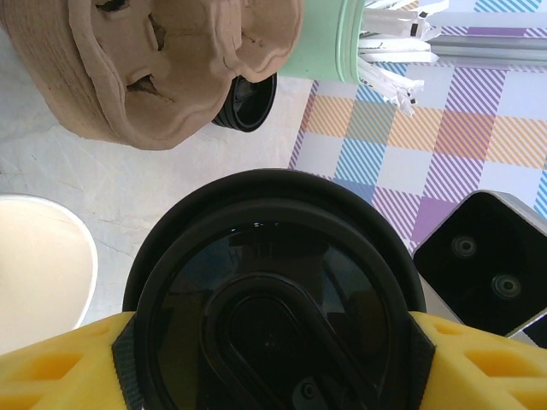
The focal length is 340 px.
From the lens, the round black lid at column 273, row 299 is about 8.4cm away.
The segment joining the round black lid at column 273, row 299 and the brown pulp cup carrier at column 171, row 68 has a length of 20.7cm.
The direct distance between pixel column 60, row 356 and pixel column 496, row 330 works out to 13.5cm.
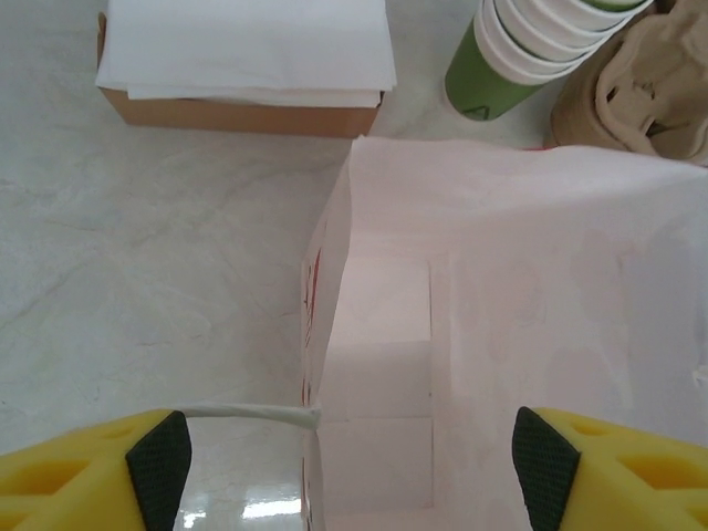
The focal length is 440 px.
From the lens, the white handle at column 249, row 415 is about 34.7cm away.
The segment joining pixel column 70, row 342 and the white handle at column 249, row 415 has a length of 15.0cm.
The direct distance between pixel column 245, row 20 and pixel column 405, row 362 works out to 29.6cm.
